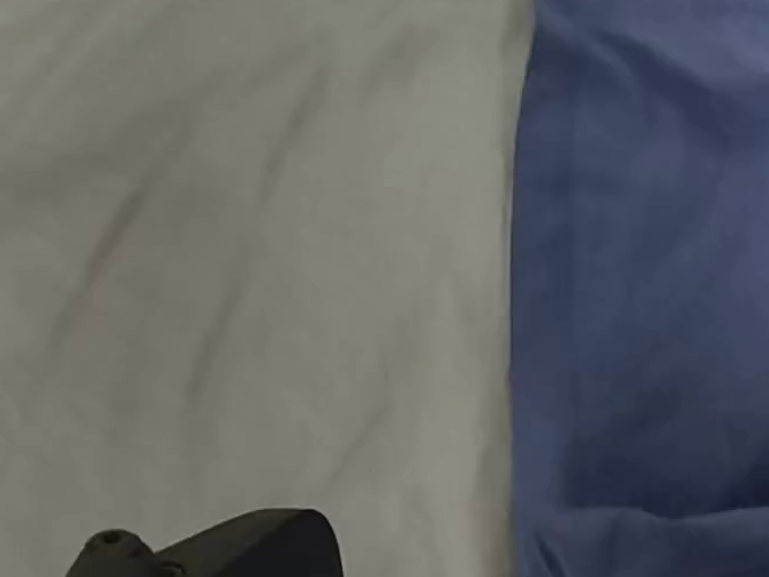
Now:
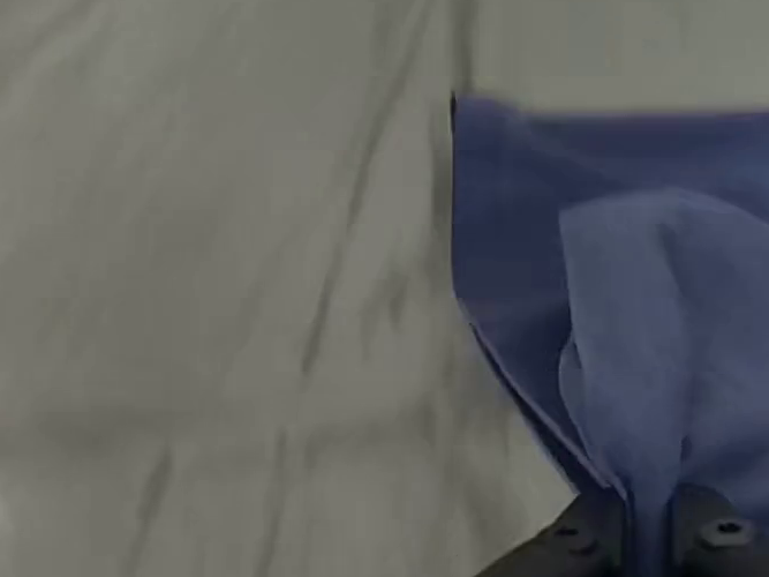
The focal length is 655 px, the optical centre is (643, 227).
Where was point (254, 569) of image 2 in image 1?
[205, 331]
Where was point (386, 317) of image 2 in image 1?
[401, 85]
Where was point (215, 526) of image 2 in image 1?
[169, 280]
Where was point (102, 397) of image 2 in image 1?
[71, 144]
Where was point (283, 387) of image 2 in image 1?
[276, 140]
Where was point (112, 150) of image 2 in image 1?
out of view
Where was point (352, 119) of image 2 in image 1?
out of view
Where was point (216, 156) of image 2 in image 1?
out of view
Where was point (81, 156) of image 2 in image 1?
out of view
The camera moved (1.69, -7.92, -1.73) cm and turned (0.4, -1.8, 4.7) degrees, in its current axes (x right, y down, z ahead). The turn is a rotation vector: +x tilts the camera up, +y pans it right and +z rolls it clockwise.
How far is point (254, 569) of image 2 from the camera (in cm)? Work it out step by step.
Match in image 1: (205, 331)
Lens distortion: too large to triangulate
Depth by eye ≈ 18.6 cm
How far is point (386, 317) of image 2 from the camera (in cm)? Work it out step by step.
Match in image 1: (401, 85)
Lens distortion: too large to triangulate
Depth by eye ≈ 24.6 cm
